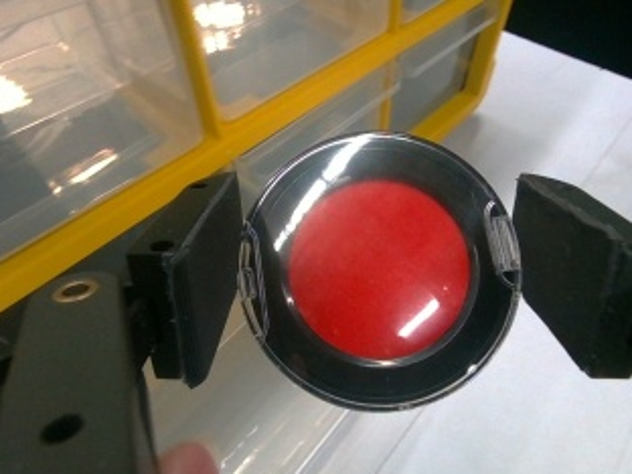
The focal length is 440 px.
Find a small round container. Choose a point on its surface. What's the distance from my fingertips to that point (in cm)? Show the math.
Where the fingertips would meet: at (368, 224), depth ~ 10.8 cm
Small round container: at (379, 270), depth ~ 9.1 cm
Forward = object depth - fingertip depth = 9.1 - 10.8 = -1.7 cm
Right of the fingertips ~ 0.2 cm
Down from the fingertips ~ 1.0 cm
Distance = sqrt(forward**2 + right**2 + down**2) = sqrt((-1.7)**2 + 0.2**2 + 1.0**2) = 2.0 cm
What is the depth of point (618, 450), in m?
0.23
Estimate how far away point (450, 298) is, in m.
0.09
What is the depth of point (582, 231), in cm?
8.4
